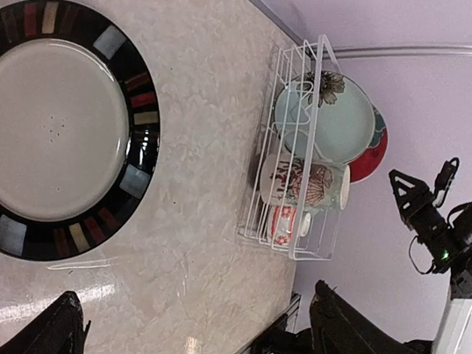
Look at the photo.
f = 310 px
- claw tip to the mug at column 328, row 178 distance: 40.9 centimeters
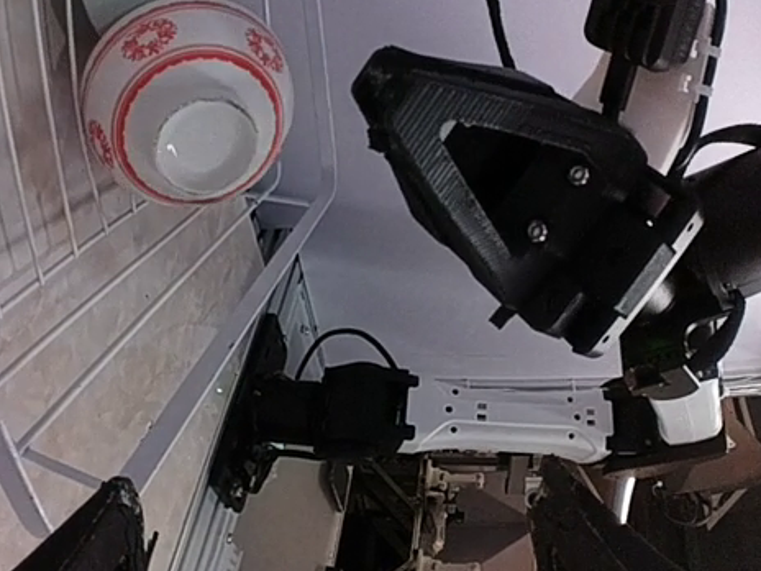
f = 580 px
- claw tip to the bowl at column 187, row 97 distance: 17.0 centimeters
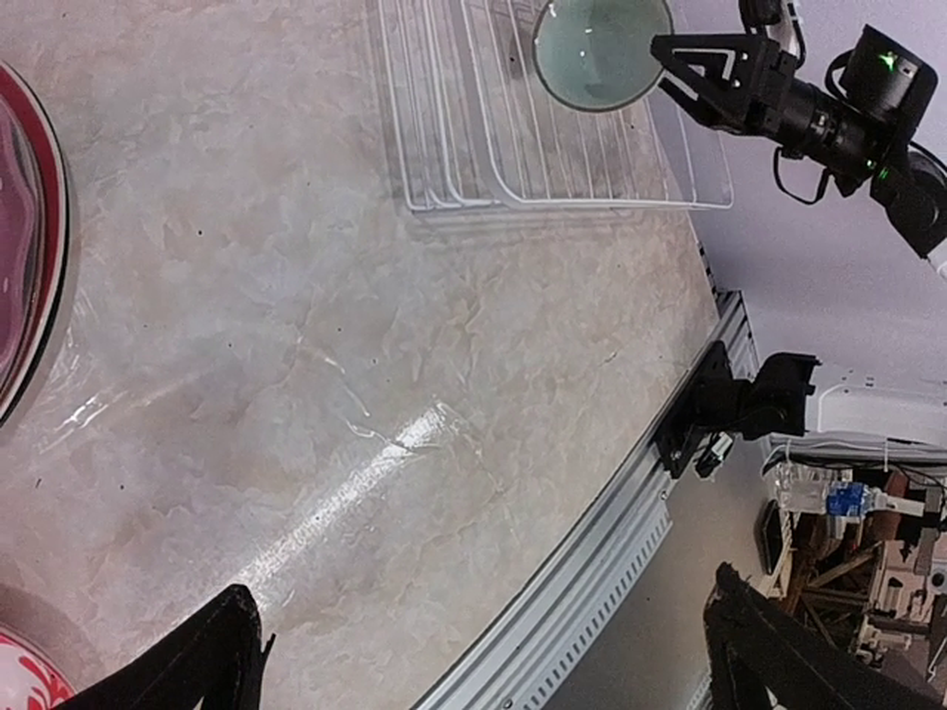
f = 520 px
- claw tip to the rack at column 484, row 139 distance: 36.7 centimeters
